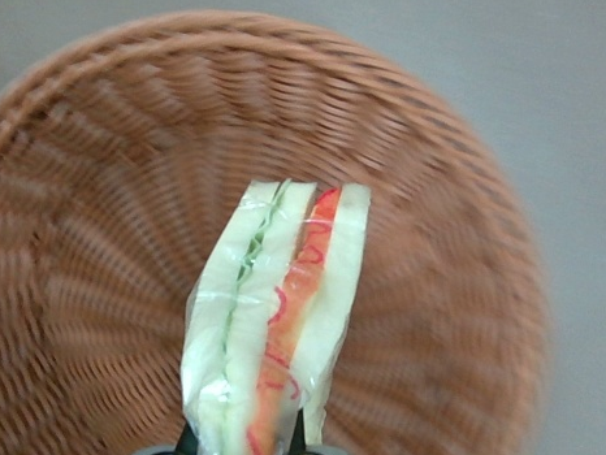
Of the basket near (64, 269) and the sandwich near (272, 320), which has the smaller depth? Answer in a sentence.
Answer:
The sandwich is closer to the camera.
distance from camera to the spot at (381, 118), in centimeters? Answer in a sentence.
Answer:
I'd estimate 22.0 centimeters.
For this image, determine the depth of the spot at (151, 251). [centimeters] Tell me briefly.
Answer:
About 26.9 centimeters from the camera.
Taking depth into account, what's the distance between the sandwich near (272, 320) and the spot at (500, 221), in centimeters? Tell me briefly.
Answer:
About 11.3 centimeters, straight-line.
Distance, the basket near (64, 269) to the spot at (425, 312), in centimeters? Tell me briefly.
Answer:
Somewhere around 19.6 centimeters.
